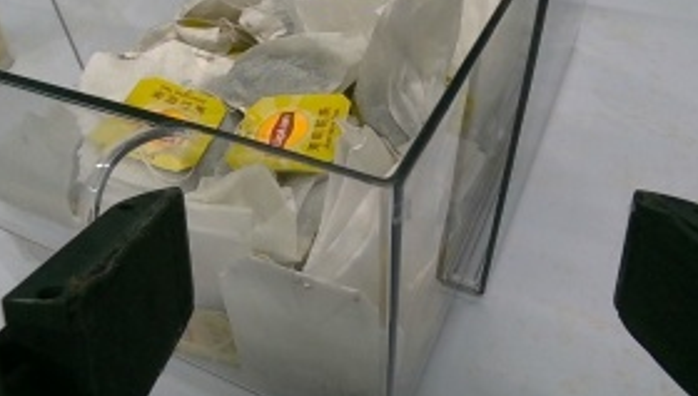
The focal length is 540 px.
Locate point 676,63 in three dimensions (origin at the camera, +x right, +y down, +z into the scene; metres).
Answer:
(0.173, -0.071, 0.280)

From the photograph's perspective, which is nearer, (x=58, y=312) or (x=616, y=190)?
(x=58, y=312)

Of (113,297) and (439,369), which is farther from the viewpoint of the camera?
(439,369)

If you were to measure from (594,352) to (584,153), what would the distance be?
9.8cm

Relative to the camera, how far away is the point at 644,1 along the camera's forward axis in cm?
33.5

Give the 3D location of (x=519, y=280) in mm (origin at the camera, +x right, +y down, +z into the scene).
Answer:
(59, 28, 185)

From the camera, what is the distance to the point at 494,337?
171mm

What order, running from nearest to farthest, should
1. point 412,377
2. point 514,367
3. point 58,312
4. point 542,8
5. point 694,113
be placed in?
point 58,312
point 542,8
point 412,377
point 514,367
point 694,113

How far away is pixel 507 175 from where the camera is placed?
14.1 cm

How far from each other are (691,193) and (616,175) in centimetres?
2.8

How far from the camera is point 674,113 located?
25.0 cm

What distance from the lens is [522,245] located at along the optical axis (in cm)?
19.7

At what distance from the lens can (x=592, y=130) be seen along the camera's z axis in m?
0.242

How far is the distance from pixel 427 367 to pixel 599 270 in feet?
0.238

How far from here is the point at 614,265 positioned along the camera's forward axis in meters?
0.188

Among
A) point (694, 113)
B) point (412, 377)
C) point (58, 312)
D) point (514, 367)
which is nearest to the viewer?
point (58, 312)

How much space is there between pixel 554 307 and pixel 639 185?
75mm

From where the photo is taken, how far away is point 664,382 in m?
0.157

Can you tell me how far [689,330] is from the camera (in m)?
0.077

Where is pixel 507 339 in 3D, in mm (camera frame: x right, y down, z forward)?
(50, 45, 170)

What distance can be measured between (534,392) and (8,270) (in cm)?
18.8

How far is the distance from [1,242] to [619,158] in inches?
9.99

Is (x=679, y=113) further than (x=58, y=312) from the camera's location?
Yes
